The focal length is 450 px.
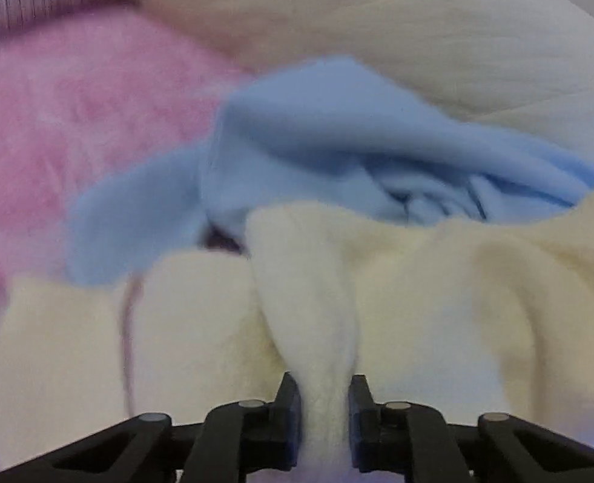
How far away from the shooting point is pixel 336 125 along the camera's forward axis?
29.7 centimetres

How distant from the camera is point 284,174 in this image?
1.011 ft

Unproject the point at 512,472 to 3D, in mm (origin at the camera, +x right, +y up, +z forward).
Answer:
(38, -40, 65)

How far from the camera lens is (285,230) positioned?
0.573 feet

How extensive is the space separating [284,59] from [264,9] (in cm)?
6.6

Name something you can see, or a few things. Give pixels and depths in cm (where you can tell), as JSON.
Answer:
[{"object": "large cream quilted pillow", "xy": [458, 11], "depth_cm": 40.5}, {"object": "light blue garment", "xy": [367, 144], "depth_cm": 30.7}, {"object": "cream fleece garment", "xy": [488, 308]}]

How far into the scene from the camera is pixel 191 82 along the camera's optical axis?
477mm

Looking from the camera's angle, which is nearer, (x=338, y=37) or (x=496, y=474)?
(x=496, y=474)

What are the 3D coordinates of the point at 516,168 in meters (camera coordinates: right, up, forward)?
(0.172, 0.060, 0.327)

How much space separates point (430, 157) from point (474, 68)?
0.556ft

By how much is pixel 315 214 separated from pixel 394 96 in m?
0.18

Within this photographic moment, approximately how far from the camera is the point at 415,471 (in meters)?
0.07

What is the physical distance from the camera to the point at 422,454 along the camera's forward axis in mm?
75

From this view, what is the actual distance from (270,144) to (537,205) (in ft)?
0.71

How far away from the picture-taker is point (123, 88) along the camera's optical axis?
443 mm

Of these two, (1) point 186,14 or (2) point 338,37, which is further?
(1) point 186,14

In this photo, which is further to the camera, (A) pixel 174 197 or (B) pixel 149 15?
(B) pixel 149 15

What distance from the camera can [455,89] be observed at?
423 mm
